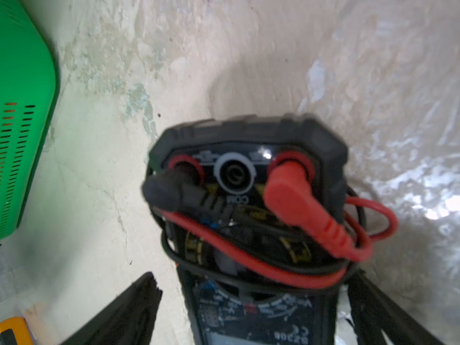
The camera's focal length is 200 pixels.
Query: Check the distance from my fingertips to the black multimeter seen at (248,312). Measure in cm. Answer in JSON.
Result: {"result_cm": 1.3}
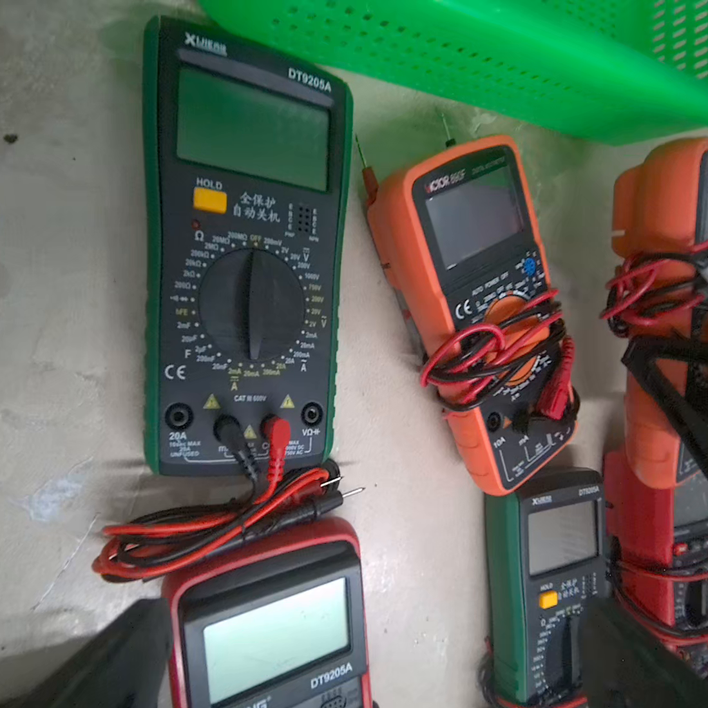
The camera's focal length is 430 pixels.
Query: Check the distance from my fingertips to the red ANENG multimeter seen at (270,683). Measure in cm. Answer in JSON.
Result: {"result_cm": 12.0}
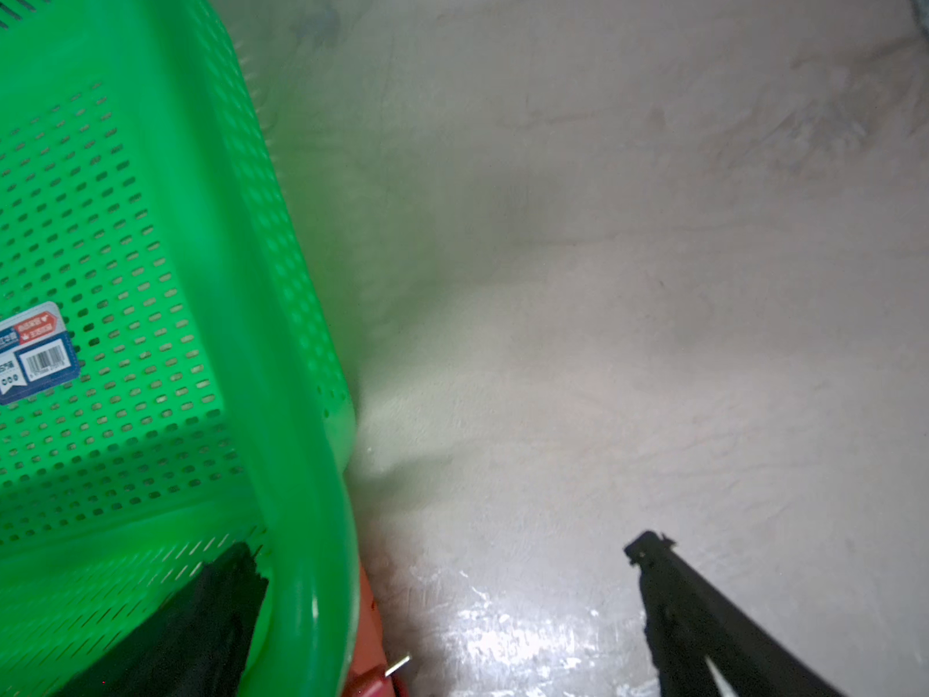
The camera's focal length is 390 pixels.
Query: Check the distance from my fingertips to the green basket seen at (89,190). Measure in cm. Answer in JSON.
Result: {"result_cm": 22.4}
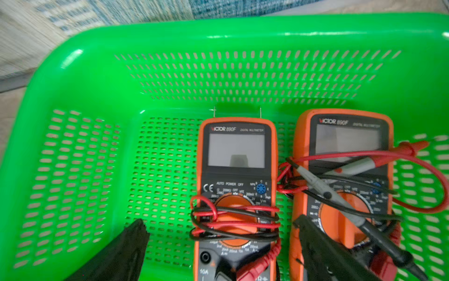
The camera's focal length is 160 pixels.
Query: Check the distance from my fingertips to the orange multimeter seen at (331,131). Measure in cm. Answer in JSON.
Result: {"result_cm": 12.9}
